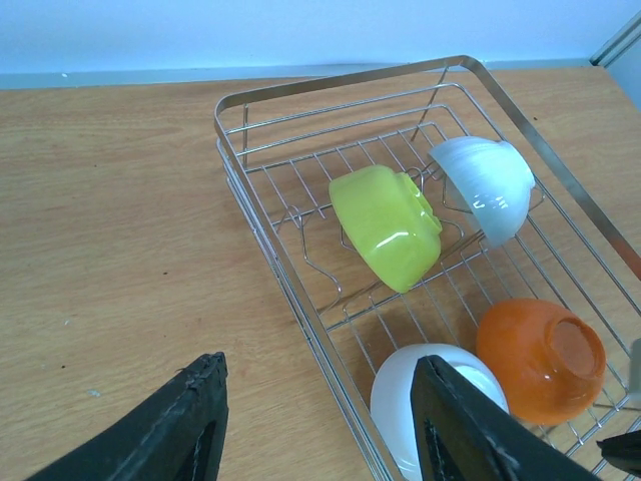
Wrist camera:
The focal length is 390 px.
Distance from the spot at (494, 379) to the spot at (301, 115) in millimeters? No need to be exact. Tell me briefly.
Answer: Looks like 331 mm.
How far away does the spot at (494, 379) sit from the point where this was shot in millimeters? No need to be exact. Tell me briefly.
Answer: It's 306 mm away.
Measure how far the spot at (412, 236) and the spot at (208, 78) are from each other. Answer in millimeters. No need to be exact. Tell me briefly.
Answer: Looks like 323 mm.
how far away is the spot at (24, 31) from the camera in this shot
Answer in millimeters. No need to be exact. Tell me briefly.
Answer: Somewhere near 371 mm.
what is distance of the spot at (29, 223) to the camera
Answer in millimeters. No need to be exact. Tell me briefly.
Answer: I'd say 330 mm.
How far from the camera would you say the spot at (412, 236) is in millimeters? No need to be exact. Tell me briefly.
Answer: Roughly 288 mm.
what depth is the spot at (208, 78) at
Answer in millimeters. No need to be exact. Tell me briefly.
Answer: 461 mm.
